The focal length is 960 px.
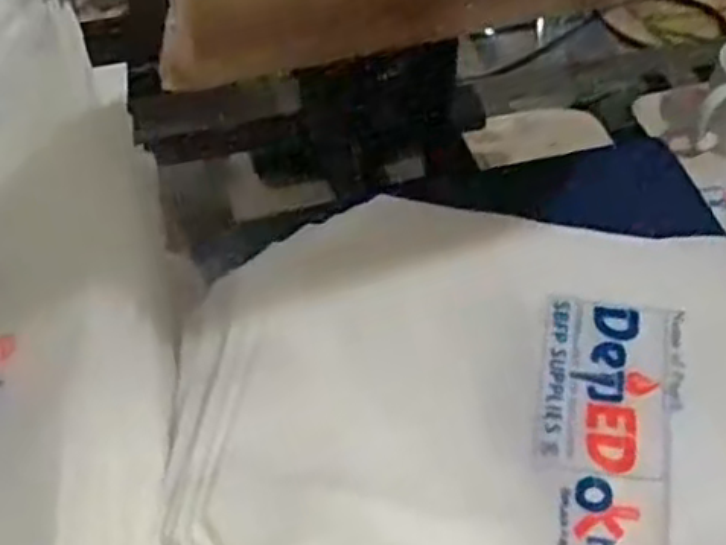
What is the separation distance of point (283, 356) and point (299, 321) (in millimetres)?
27

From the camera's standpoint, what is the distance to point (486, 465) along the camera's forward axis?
0.59 metres

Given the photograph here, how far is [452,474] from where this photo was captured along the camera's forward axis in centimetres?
58.5

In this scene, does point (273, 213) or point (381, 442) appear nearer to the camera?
point (381, 442)

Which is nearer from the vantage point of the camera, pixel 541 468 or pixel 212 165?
pixel 541 468

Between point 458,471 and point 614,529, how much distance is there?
0.333 ft

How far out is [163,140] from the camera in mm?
925

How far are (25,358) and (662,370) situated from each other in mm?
395

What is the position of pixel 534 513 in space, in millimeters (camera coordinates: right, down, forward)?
(106, 150, 580)

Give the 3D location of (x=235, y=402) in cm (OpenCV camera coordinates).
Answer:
(-7.9, 8.2, 59.9)

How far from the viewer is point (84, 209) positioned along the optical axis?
59.1 centimetres

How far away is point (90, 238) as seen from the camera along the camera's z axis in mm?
592

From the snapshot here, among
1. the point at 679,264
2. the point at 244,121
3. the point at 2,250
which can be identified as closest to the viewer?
the point at 2,250

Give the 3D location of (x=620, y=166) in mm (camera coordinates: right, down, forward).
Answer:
(226, -91, 837)

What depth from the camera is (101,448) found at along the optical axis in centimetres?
51.6

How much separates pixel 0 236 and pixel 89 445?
146 mm

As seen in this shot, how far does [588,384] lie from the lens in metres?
0.63

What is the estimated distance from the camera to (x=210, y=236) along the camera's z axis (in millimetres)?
946

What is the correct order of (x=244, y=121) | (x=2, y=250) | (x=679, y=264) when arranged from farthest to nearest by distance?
1. (x=244, y=121)
2. (x=679, y=264)
3. (x=2, y=250)

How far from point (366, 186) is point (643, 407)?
391 mm

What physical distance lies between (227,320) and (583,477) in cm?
25.6

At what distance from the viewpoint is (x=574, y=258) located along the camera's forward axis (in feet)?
2.19

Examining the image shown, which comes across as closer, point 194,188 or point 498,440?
point 498,440
